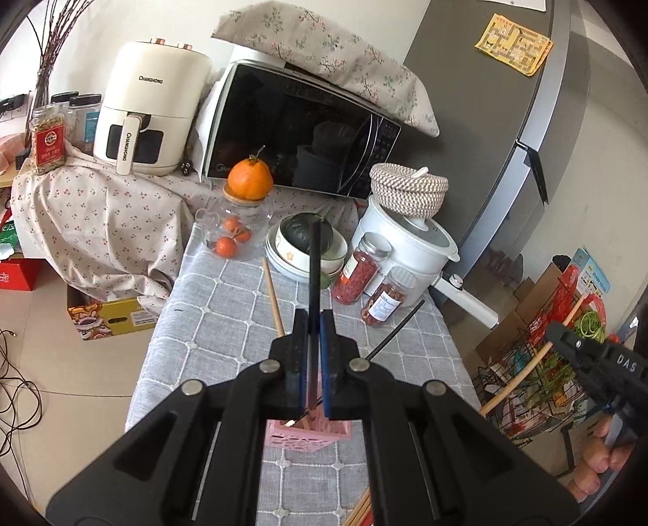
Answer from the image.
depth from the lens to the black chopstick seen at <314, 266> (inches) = 5
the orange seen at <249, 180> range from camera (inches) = 15
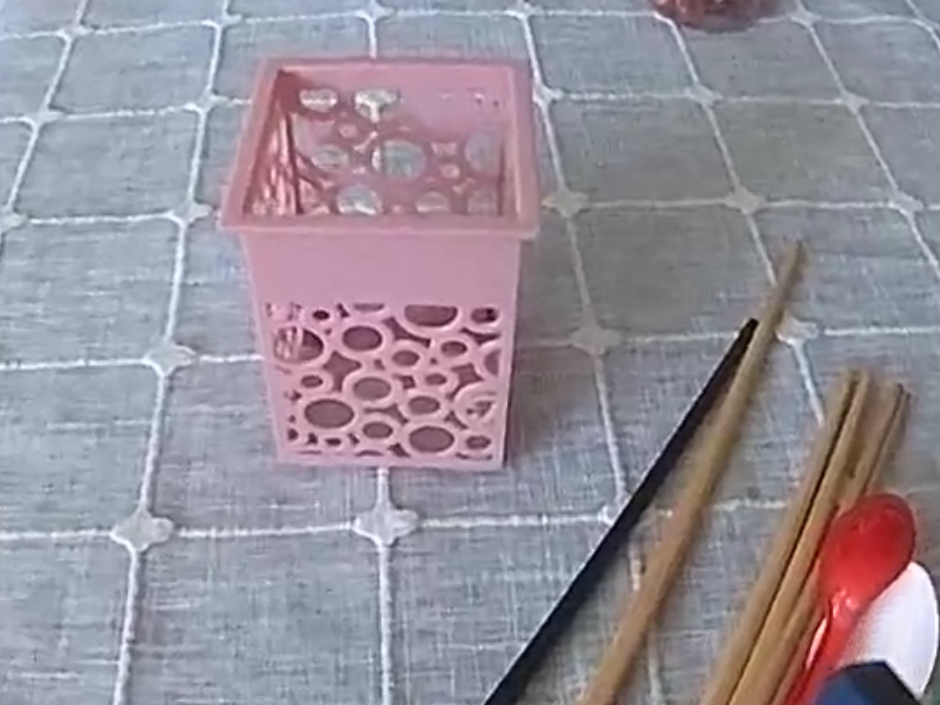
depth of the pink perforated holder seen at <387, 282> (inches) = 10
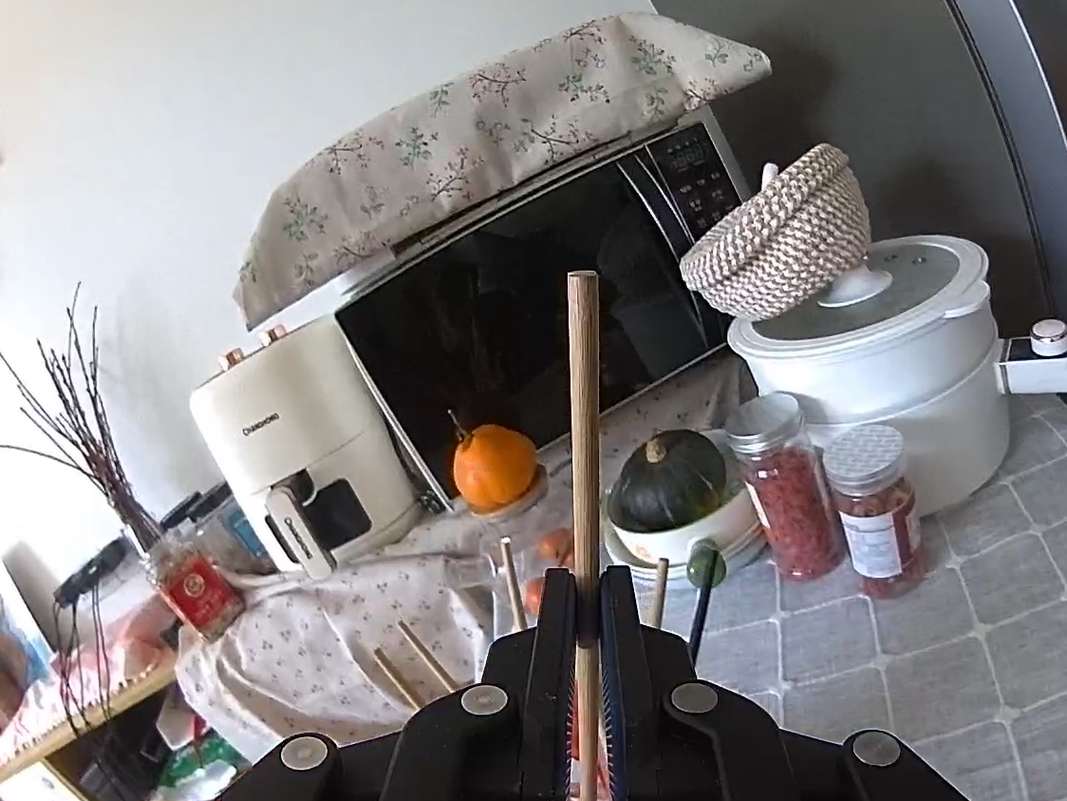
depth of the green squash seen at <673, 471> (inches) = 20
